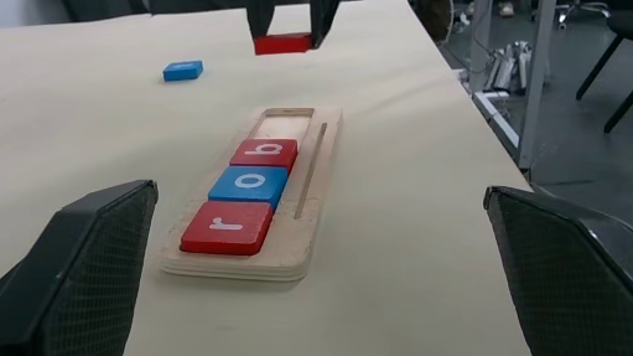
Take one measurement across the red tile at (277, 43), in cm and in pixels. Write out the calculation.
Real size ≈ 3.9 cm
Endpoints: (254, 45), (311, 42)
Size in the image = √((311 − 254)² + (45 − 42)²) = 57 px
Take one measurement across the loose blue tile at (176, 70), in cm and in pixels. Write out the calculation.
Real size ≈ 3.5 cm
Endpoints: (162, 72), (201, 69)
Size in the image = √((201 − 162)² + (72 − 69)²) = 39 px
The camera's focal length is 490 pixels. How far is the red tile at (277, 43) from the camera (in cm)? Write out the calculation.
Distance = focal length × real size ÷ size in the image = 490 × 3.9 ÷ 57 = 33.5 cm
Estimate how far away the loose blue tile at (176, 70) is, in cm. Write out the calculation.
Distance = focal length × real size ÷ size in the image = 490 × 3.5 ÷ 39 = 44.0 cm
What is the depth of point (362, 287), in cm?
16.7
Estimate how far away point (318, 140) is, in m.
0.275
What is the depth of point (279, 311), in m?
0.160
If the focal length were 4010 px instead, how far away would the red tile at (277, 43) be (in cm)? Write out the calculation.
Distance = focal length × real size ÷ size in the image = 4010 × 3.9 ÷ 57 = 274.4 cm
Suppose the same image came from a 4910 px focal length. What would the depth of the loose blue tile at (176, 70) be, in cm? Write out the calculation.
Distance = focal length × real size ÷ size in the image = 4910 × 3.5 ÷ 39 = 440.6 cm
